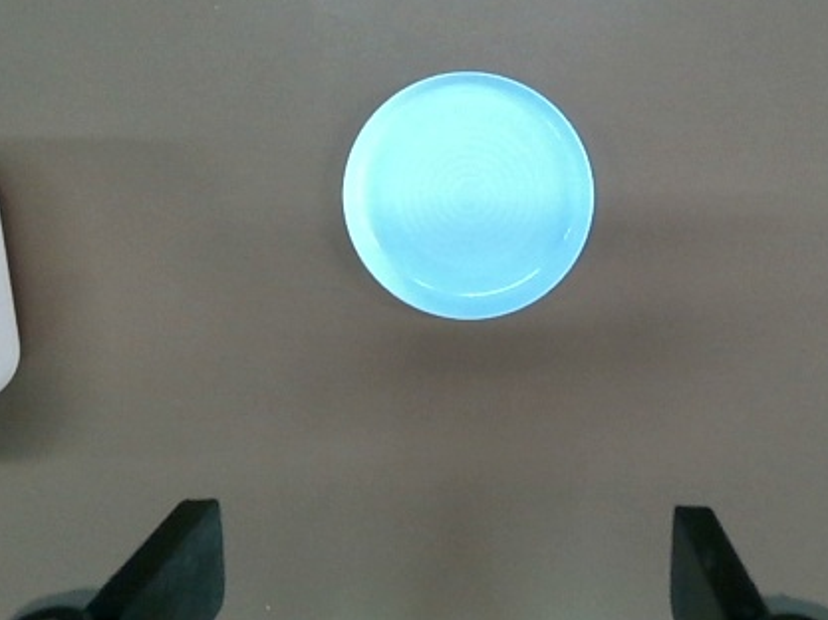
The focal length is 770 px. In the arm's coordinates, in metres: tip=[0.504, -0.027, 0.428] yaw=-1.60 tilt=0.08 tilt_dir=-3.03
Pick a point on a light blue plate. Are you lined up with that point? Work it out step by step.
Light blue plate: pixel (467, 191)
Where the gripper would land: (478, 212)
Offset right in the picture: about -0.007 m
Offset up in the picture: about 0.016 m
Picture right, in the arm's axes = (cos(yaw), sin(yaw)) = (cos(-1.60), sin(-1.60)) = (-0.029, -1.000)
Picture up, in the arm's axes = (-sin(yaw), cos(yaw)) = (1.000, -0.029)
Move = offset right * picture right + offset up * picture up = -0.007 * (-0.029, -1.000) + 0.016 * (1.000, -0.029) = (0.016, 0.007) m
Goal = tip + move = (0.504, -0.027) + (0.016, 0.007) = (0.520, -0.020) m
Length of the move = sqrt(0.016^2 + 0.007^2) = 0.017 m
Lined up (within 0.02 m)? 0.017 < 0.02, so yes
